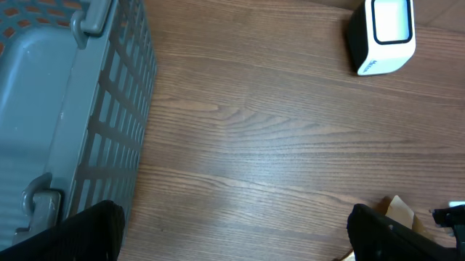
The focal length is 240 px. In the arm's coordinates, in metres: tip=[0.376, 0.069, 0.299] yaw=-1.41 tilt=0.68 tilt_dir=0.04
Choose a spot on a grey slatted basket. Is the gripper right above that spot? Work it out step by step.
Grey slatted basket: at (109, 109)
Where the gripper would land: (213, 190)
Error right in the image ≈ -0.096 m
Error up in the image ≈ 0.073 m
Image right, in the arm's axes = (cos(yaw), sin(yaw)) = (cos(-1.41), sin(-1.41)) = (0.160, -0.987)
Image up, in the arm's axes = (-sin(yaw), cos(yaw)) = (0.987, 0.160)
Move = error right · image right + error up · image up = -0.096 · (0.160, -0.987) + 0.073 · (0.987, 0.160) = (0.057, 0.106) m
Target = tip + move = (0.376, 0.069) + (0.057, 0.106) = (0.433, 0.175) m
Length of the move = √(0.057² + 0.106²) = 0.120 m
Lined up (within 0.02 m)? 0.120 ≥ 0.02, so no
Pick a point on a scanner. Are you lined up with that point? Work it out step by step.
Scanner: at (381, 32)
Where the gripper would land: (213, 190)
Error right in the image ≈ 0.269 m
Error up in the image ≈ 0.260 m
Image right, in the arm's axes = (cos(yaw), sin(yaw)) = (cos(-1.41), sin(-1.41)) = (0.160, -0.987)
Image up, in the arm's axes = (-sin(yaw), cos(yaw)) = (0.987, 0.160)
Move = error right · image right + error up · image up = 0.269 · (0.160, -0.987) + 0.260 · (0.987, 0.160) = (0.300, -0.224) m
Target = tip + move = (0.376, 0.069) + (0.300, -0.224) = (0.676, -0.155) m
Length of the move = √(0.300² + (-0.224)²) = 0.374 m
Lined up (within 0.02 m)? 0.374 ≥ 0.02, so no
